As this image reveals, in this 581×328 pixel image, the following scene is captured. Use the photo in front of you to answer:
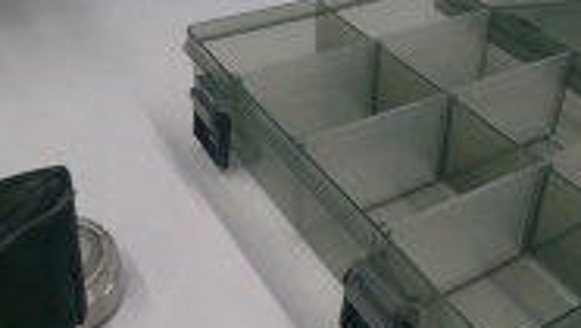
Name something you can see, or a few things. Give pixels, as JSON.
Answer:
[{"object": "box", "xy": [454, 192]}]

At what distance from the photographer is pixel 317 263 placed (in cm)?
23.5

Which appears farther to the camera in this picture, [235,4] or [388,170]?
[235,4]

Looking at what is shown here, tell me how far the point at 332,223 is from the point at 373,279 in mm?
33

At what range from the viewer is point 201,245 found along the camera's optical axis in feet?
0.805

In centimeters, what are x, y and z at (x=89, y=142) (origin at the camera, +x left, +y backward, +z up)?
(8.5, -29.7, 1.0)

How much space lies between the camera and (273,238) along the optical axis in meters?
0.246

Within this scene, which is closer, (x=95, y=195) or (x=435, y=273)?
(x=435, y=273)

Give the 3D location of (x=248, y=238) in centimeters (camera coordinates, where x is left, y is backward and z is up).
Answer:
(1.5, -24.6, -2.7)

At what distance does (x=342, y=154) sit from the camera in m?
0.232

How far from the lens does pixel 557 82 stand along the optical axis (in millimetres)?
270

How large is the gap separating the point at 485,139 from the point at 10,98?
0.220m

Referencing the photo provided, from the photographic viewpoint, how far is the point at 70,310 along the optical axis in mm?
86

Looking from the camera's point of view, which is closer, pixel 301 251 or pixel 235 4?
pixel 301 251

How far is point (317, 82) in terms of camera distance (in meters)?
0.274

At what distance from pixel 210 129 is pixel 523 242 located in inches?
4.94

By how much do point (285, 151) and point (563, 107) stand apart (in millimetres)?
132

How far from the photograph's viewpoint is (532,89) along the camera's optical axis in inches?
10.41
